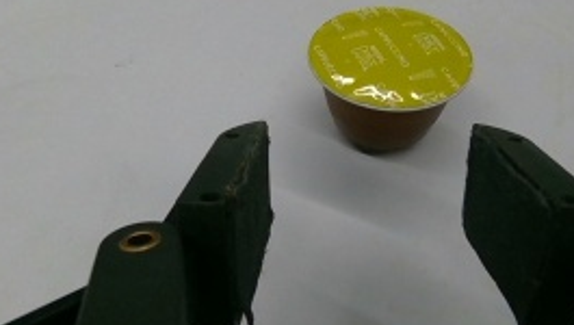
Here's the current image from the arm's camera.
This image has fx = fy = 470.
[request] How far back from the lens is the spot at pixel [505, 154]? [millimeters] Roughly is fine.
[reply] 81
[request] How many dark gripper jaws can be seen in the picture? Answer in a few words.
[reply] Two gripper jaws
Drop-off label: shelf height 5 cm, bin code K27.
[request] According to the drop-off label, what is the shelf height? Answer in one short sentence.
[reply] The shelf height is 5 cm.
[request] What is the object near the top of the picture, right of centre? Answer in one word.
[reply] Capsule
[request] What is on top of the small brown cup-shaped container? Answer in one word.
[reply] Lid
